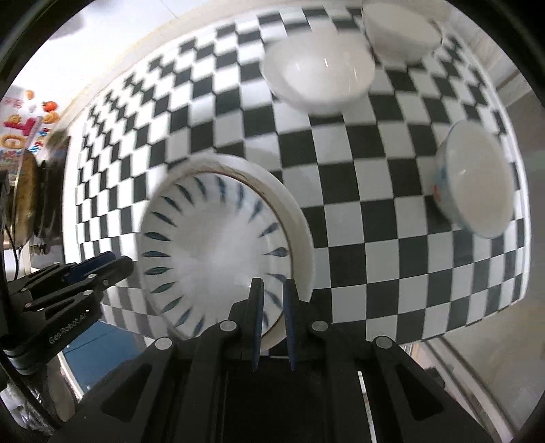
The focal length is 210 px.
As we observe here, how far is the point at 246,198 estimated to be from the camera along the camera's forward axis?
8.19 inches

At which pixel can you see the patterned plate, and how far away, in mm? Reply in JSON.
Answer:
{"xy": [211, 238], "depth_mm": 237}

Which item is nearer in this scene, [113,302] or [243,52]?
[243,52]

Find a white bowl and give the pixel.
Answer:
[316,71]

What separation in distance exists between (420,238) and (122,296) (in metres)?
0.465

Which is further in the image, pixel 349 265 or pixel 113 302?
pixel 113 302

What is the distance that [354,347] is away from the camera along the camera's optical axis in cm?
6.9

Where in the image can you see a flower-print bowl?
(473, 177)

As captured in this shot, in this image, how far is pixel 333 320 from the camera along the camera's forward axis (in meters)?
0.220

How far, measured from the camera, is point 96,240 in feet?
1.039

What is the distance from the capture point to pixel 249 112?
0.767ft

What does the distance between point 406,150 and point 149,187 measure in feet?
1.143

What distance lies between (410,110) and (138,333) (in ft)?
1.789

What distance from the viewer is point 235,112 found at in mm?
238

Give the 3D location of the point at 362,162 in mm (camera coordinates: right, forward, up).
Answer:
(100, 207, 75)

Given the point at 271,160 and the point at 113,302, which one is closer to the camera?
the point at 271,160

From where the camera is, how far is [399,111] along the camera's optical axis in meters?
0.190

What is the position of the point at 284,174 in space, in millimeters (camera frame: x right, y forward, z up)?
(15, 227, 62)

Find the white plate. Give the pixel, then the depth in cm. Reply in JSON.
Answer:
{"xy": [300, 234], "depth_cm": 18.3}

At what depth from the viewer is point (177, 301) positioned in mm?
239

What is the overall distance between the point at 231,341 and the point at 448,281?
0.261m
